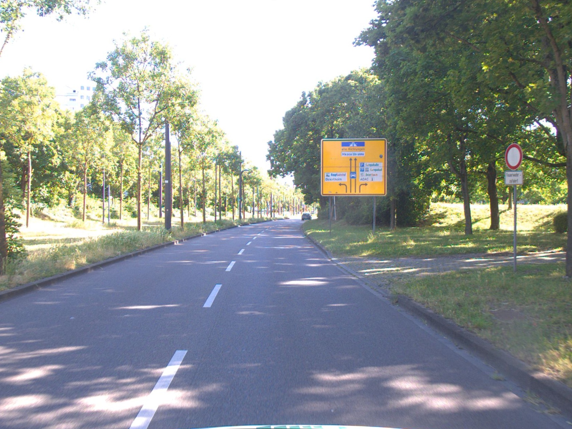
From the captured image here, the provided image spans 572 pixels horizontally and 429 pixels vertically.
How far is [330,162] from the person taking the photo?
31537 mm

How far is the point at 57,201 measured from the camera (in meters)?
66.8

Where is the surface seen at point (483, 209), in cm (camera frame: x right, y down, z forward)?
(1468, -37, 4320)

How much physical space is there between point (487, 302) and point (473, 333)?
81.3 inches

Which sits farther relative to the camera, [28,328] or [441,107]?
[441,107]

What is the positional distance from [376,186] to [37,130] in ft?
65.0

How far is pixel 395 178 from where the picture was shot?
1350 inches

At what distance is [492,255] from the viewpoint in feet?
62.2

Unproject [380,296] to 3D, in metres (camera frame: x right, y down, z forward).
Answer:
(1.80, 1.49, 11.00)

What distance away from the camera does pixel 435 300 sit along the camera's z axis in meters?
9.16

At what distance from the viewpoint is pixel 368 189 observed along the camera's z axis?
31.4m

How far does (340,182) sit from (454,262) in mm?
15140

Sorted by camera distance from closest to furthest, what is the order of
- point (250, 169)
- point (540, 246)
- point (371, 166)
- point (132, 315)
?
point (132, 315) → point (540, 246) → point (371, 166) → point (250, 169)

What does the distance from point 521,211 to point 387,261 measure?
2763 centimetres

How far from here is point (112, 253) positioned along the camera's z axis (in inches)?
691

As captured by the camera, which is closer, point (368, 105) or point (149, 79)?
point (149, 79)

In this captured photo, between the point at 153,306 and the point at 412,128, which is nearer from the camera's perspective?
the point at 153,306

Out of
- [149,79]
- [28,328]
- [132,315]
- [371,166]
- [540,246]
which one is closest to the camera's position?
[28,328]

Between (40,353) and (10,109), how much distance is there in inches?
1198

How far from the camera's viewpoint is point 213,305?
9.63 meters

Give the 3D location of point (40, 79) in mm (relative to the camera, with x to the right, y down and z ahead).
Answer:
(-15049, -7874, 34996)

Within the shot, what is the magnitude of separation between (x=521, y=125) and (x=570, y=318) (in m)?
22.8

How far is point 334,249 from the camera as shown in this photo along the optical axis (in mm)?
22049
